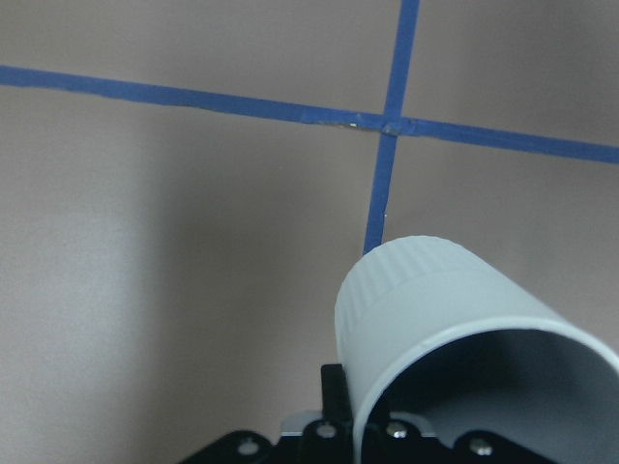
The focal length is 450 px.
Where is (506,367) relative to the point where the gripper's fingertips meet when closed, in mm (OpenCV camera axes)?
(67, -3, 23)

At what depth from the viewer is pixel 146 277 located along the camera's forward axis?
0.253 meters

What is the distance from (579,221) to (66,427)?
0.327m

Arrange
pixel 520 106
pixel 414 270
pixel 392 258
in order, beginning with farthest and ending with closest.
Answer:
pixel 520 106 > pixel 392 258 > pixel 414 270

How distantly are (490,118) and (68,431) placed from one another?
12.00 inches

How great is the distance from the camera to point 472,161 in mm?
261

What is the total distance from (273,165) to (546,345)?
0.525ft

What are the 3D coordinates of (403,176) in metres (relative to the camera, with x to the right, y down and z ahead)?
(0.053, -0.033, 0.258)

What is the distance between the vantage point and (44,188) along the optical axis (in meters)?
0.243

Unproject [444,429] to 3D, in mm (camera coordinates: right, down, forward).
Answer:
(56, 83, 190)

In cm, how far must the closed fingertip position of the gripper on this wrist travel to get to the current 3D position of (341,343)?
1.8

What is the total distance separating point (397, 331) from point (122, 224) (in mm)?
179

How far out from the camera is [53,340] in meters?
0.253

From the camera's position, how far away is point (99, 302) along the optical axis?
0.828 feet

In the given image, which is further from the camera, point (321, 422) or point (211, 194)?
point (211, 194)

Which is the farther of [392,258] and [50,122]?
[50,122]

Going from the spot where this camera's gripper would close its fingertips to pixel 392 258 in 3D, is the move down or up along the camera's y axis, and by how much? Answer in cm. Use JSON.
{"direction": "up", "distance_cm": 4.7}

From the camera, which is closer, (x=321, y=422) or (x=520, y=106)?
(x=321, y=422)

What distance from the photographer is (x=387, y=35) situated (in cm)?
24.8

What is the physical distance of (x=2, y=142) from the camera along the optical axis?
0.780 ft

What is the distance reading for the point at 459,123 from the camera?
0.257 m

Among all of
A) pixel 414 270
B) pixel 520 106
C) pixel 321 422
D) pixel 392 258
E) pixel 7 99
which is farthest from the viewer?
pixel 520 106

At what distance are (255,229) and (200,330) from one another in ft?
0.219

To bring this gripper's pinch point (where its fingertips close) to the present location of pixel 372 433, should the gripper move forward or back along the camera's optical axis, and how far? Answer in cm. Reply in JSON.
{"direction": "back", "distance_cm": 4.6}

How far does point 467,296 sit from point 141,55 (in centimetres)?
20.6

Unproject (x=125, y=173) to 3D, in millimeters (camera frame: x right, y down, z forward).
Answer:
(-102, -33, 245)

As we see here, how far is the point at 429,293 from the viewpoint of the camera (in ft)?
0.461
